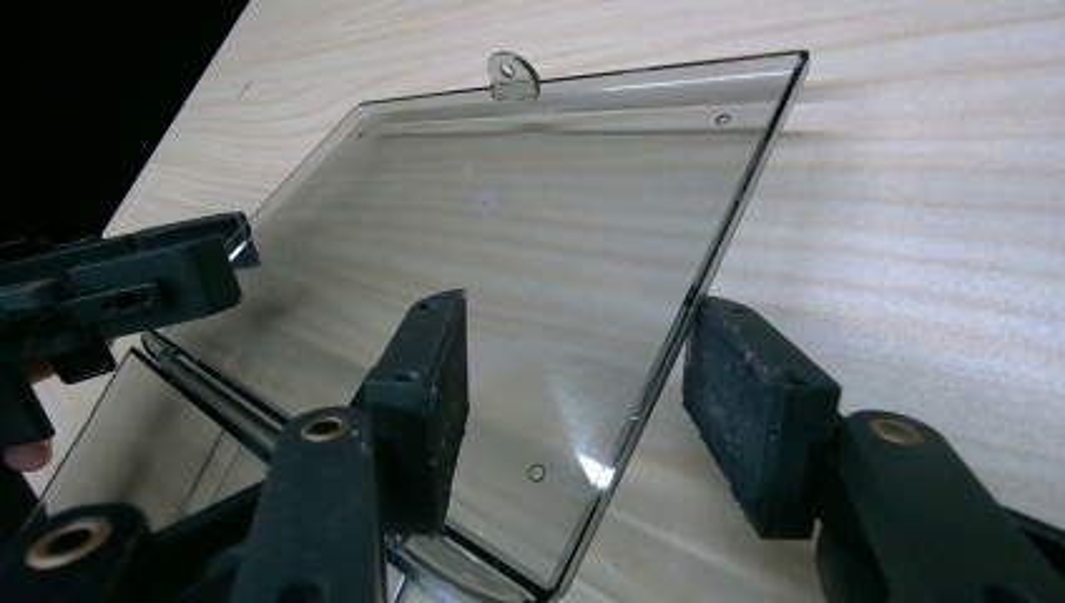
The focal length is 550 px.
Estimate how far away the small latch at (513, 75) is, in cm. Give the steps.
Actual size ≈ 1.8 cm
Edges: (513, 54), (513, 99)
Size in the image = 99 - 54 = 45 px
Distance from the camera = focal length * actual size / size in the image = 550 * 1.8 / 45 = 22.0 cm
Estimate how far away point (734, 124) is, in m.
0.146
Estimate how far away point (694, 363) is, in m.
0.097
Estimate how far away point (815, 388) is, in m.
0.067
